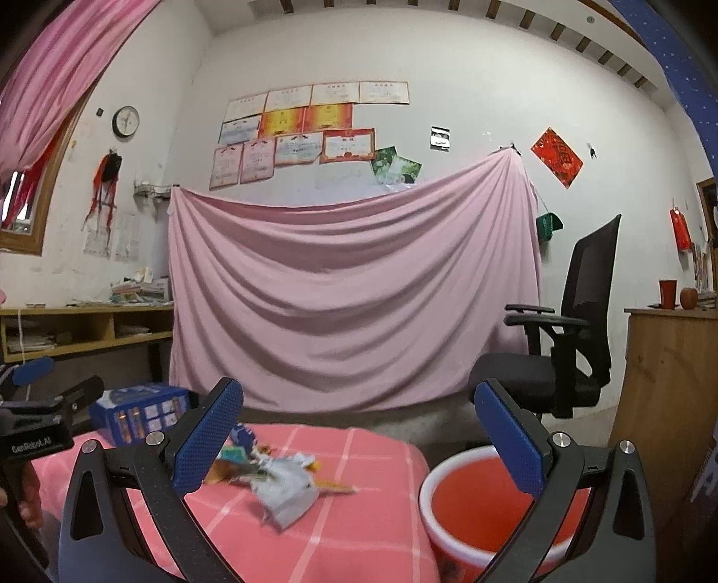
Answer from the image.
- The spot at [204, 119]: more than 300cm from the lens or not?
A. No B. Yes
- A
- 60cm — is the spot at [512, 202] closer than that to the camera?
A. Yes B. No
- B
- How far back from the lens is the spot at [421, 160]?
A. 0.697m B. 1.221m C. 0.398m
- B
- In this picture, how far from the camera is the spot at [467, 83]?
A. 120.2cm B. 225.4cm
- A
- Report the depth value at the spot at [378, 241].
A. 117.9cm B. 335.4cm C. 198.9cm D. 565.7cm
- A
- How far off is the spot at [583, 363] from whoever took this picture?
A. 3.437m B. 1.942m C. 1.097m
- C
